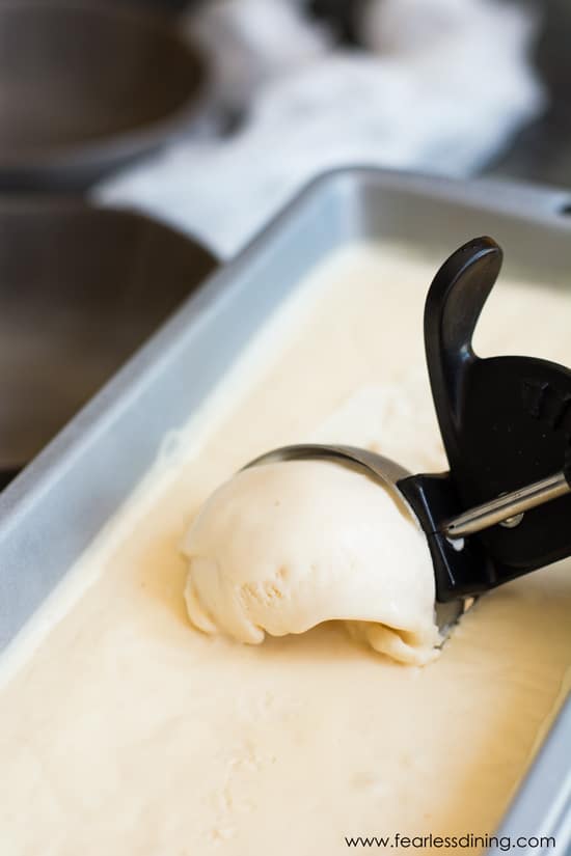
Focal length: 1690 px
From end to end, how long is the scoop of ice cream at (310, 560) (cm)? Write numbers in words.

six centimetres

